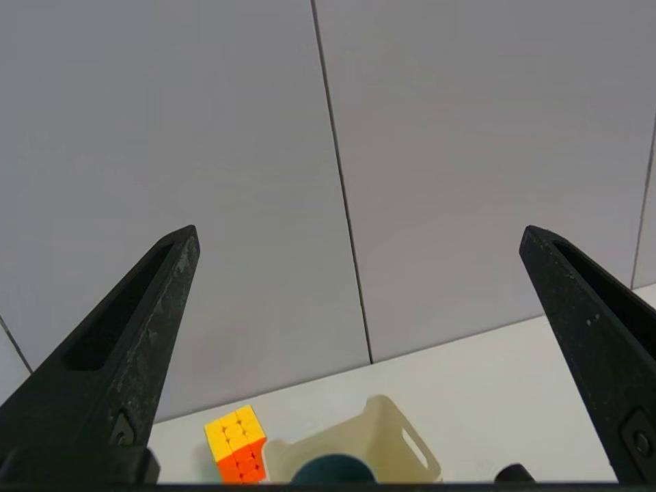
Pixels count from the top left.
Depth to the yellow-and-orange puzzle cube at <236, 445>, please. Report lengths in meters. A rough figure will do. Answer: about 0.45 meters
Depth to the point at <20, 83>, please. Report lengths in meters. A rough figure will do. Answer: about 0.39 meters
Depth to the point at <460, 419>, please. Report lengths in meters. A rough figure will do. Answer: about 0.50 meters
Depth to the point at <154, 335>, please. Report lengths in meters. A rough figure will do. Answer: about 0.09 meters
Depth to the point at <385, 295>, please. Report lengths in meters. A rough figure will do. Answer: about 0.57 meters
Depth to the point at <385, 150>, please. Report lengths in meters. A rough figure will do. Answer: about 0.49 meters
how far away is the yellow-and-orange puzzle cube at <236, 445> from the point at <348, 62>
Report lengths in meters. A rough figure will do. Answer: about 0.41 meters
